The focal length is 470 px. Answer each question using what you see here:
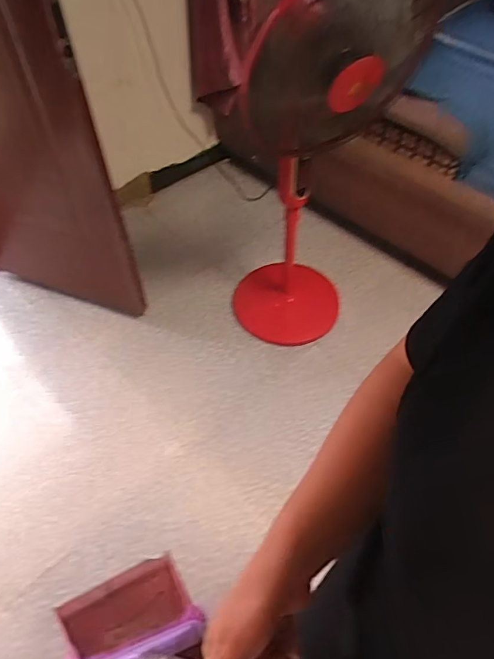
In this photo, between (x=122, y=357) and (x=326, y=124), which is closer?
(x=326, y=124)

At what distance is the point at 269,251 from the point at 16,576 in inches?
57.40

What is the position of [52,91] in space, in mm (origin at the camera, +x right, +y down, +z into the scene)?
(-479, -587, 1156)

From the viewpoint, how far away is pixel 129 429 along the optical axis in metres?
1.567

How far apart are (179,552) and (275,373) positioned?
0.639 metres

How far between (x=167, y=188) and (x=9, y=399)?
117.4 cm

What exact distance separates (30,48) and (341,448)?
1118 mm

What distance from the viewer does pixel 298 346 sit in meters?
1.730

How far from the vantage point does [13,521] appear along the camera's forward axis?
4.557 feet

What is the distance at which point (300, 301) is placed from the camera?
1.788 m

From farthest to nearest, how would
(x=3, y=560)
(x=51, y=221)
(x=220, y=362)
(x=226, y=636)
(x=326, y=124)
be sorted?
1. (x=220, y=362)
2. (x=51, y=221)
3. (x=3, y=560)
4. (x=326, y=124)
5. (x=226, y=636)

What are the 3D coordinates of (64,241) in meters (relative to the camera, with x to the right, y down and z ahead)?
(-0.608, -0.294, 1.585)

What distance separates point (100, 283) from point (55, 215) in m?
0.275

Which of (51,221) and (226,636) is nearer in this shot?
(226,636)

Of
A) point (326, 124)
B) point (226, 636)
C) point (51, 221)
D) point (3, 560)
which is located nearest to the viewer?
point (226, 636)

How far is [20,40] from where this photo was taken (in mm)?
1025

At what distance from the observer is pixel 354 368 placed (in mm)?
1646

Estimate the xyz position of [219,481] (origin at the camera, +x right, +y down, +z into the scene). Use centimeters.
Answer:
(-8.1, 45.2, 144.2)

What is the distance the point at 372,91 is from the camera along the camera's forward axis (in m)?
1.028

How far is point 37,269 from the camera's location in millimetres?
1775

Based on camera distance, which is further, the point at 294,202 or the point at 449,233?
the point at 449,233

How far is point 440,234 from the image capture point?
161.3 centimetres

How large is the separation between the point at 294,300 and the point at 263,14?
1.139m
